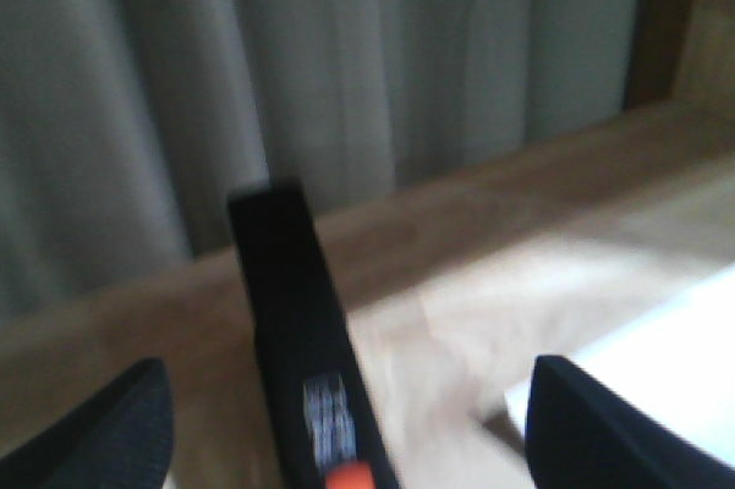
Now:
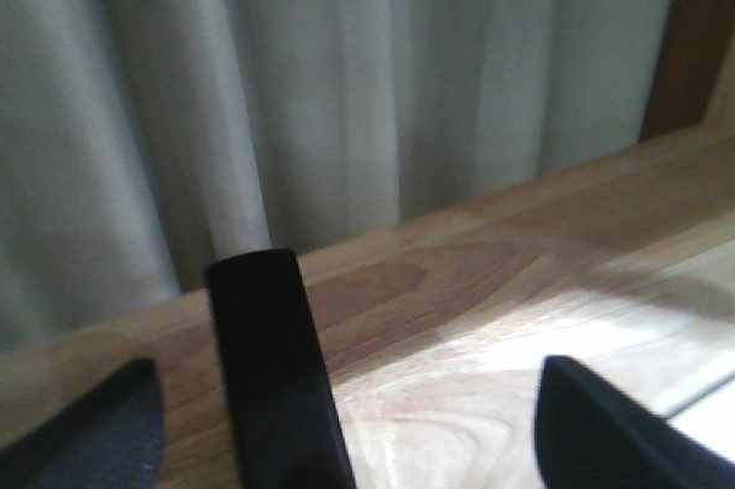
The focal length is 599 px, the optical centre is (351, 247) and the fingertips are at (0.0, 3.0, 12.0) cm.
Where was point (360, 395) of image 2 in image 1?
[362, 325]
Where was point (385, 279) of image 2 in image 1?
[382, 236]
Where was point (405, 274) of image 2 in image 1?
[399, 231]
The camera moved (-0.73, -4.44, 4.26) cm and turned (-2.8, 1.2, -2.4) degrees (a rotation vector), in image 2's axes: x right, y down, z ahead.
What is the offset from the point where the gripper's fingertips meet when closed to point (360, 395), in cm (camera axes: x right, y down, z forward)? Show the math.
Match in image 1: (362, 325)
Lens distortion: small
Without the rotation = (362, 325) rotated by (2.8, -1.2, 2.4) degrees = (347, 296)
Shift in y = 296 - 395 = -99 px
Pixels from centre = 296 - 247 = 49 px
Depth = (focal length * move down - pixels from centre * move ahead) / shift = (599 * (-4.44) - 49 * 4.26) / (-99) = (-2659.56 - 208.74) / (-99) = -2868.3 / (-99) = 29.0 cm
Right of the camera = (x - centre x) * depth / focal length = (360 - 351) * 29.0 / 599 = 0.4 cm
Down from the camera = (y - centre y) * depth / focal length = (395 - 247) * 29.0 / 599 = 7.2 cm
Offset = (right, down, depth) - fingertips = (0.4, 7.2, 29.0) - (0.0, 3.0, 12.0) = (0.4, 4.2, 17.0) cm
Would the fingertips close on that exact spot? no
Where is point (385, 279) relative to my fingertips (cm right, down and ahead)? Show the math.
Match in image 1: (382, 236)
Lens distortion: small
Without the rotation = (382, 236) rotated by (2.8, -1.2, 2.4) degrees = (371, 208)
Shift in y = 208 - 279 = -71 px
Pixels from centre = 208 - 247 = -39 px
Depth = (focal length * move down - pixels from centre * move ahead) / shift = (599 * (-4.44) - (-39) * 4.26) / (-71) = (-2659.56 - (-166.14)) / (-71) = -2493.42 / (-71) = 35.1 cm
Right of the camera = (x - centre x) * depth / focal length = (385 - 351) * 35.1 / 599 = 2.0 cm
Down from the camera = (y - centre y) * depth / focal length = (279 - 247) * 35.1 / 599 = 1.9 cm
Offset = (right, down, depth) - fingertips = (2.0, 1.9, 35.1) - (0.0, 3.0, 12.0) = (2.0, -1.1, 23.1) cm
Would the fingertips close on that exact spot? no
